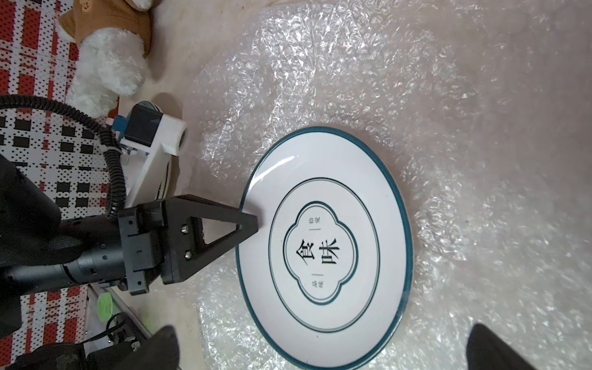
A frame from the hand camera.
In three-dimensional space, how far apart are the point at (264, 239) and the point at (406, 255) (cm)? Straight line: 14.4cm.
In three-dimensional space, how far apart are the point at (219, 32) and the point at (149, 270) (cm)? Straight line: 28.9cm.
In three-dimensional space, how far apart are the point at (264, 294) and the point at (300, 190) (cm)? Straight line: 10.3cm.
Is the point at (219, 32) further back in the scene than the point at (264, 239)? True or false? true
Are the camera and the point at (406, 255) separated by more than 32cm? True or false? false
